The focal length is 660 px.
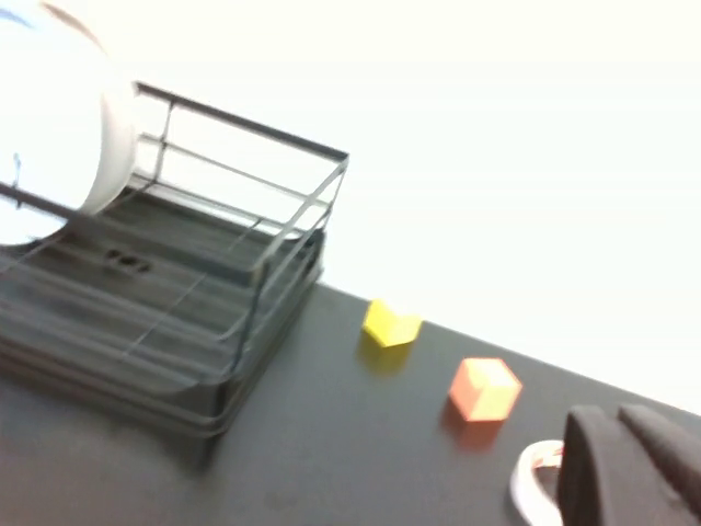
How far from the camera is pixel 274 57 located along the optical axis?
2.125ft

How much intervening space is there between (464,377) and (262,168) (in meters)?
0.31

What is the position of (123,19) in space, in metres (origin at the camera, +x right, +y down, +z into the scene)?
(-0.222, -0.256, 0.662)

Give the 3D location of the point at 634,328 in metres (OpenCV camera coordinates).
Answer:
(0.296, 0.052, 0.693)

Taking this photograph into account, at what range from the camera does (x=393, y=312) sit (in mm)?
624

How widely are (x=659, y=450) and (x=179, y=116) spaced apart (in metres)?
0.67

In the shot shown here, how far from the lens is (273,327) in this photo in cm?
56.4

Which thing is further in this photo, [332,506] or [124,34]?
[124,34]

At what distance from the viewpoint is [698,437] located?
0.67 metres

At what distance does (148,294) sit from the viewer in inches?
22.75

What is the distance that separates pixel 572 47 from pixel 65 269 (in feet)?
1.57

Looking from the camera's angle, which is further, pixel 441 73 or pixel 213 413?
pixel 441 73

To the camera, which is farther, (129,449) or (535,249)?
(535,249)

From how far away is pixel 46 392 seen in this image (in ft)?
1.50

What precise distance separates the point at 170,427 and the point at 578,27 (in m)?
0.47

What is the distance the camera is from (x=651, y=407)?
692 millimetres

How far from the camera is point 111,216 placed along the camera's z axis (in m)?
0.67

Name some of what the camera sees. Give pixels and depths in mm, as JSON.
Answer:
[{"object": "orange cube", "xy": [483, 391], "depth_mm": 558}]
